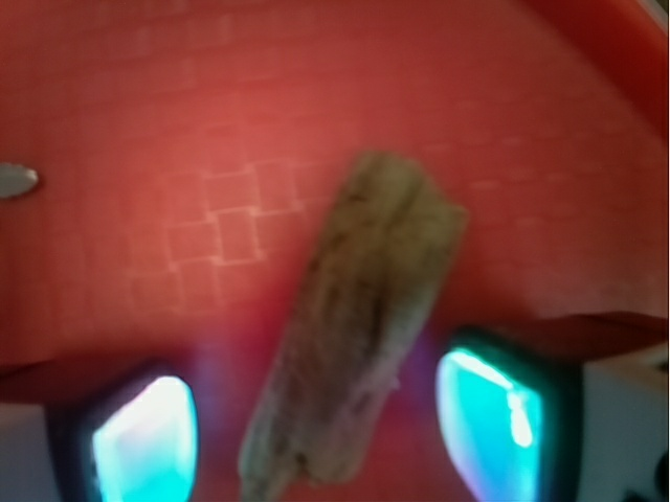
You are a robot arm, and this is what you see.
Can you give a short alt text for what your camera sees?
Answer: A blurry close-up of a long brownish object lying on a red woven-textured surface between two gripper fingers.
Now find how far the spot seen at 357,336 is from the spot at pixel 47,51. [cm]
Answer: about 8.5 cm
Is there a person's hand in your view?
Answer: No, there is no person's hand in view.
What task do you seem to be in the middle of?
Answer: Picking up an object
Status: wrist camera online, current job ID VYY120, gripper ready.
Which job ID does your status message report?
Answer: The status message reports job ID VYY120.
